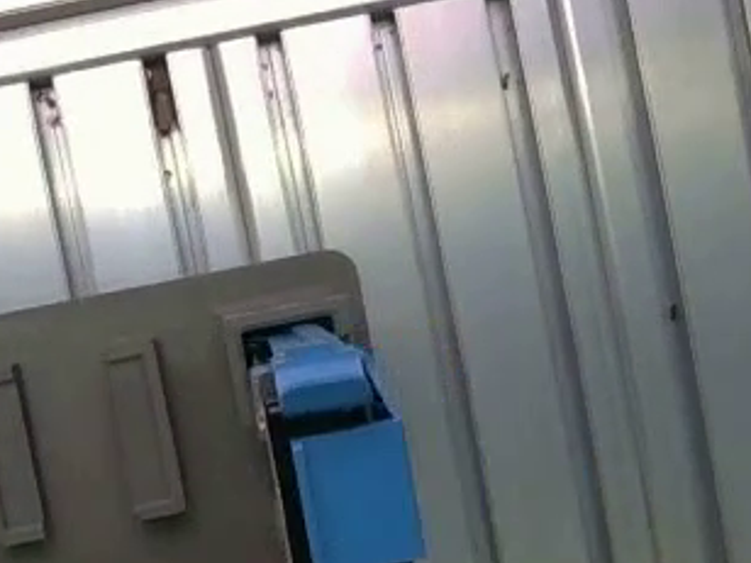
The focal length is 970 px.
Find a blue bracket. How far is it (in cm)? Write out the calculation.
Pixel: (340, 420)
Opposite edges: (294, 457), (404, 432)
Size in pixels = √((404 - 294)² + (457 - 432)²) = 113 px
Actual size ≈ 2.0 cm
Depth = focal length · actual size / size in pixels = 970 · 2.0 / 113 = 17.2 cm
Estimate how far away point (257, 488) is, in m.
0.327
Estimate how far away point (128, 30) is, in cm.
33.3
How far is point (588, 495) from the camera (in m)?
0.337
